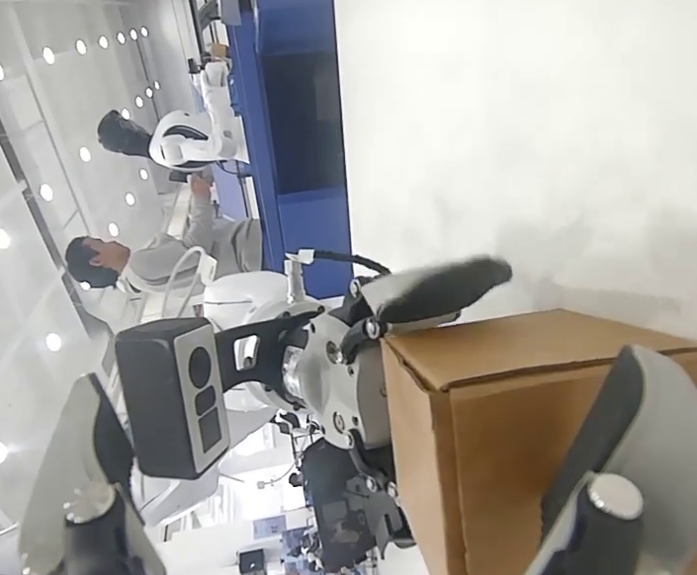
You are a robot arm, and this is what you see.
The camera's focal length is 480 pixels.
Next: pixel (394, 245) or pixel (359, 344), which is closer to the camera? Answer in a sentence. It looks like pixel (359, 344) is nearer.
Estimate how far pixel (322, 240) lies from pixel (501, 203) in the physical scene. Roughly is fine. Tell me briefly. Around 787 mm.
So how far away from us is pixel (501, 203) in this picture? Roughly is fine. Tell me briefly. 255 mm from the camera.
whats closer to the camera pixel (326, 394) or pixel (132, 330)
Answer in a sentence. It's pixel (132, 330).
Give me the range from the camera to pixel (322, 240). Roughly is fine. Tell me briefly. Depth: 1029 mm.
